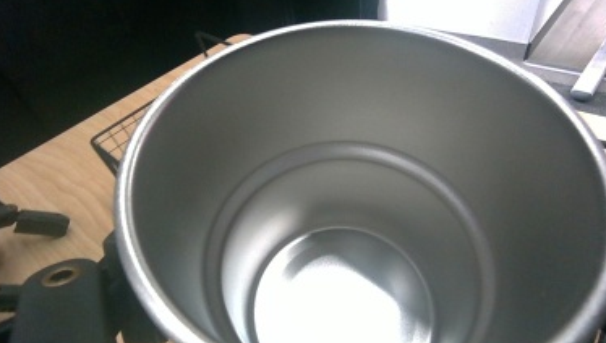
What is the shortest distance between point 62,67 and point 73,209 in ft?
3.03

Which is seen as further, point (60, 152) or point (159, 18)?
point (159, 18)

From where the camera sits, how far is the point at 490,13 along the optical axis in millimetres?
1641

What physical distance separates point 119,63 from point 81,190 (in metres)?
0.94

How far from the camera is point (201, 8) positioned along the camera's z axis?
1.31 m

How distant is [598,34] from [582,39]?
0.303ft

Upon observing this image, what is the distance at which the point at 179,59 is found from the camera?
52.05 inches

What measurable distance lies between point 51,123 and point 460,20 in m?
1.82

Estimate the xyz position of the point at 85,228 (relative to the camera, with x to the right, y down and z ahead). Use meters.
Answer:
(-0.219, 0.058, 0.357)

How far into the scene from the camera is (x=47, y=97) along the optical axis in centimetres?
108.3

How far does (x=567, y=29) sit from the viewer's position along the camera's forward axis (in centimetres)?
177.9

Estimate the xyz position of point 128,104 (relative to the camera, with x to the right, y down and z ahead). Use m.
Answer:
(-0.263, -0.102, 0.536)

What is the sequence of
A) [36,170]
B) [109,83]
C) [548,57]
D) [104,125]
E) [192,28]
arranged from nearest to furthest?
[36,170]
[104,125]
[109,83]
[192,28]
[548,57]

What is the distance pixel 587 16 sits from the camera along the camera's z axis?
6.058 ft

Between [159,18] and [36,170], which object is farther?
[159,18]

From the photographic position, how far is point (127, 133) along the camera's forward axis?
47.1cm

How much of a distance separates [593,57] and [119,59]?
6.177 feet

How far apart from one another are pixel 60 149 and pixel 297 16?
134.5cm

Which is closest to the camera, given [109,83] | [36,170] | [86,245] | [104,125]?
[86,245]

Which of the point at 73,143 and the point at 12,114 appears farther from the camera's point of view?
the point at 12,114

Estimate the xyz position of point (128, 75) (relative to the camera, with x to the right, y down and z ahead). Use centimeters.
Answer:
(-59.8, -33.2, 121.8)

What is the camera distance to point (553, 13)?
5.807 feet

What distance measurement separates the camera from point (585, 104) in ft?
4.50
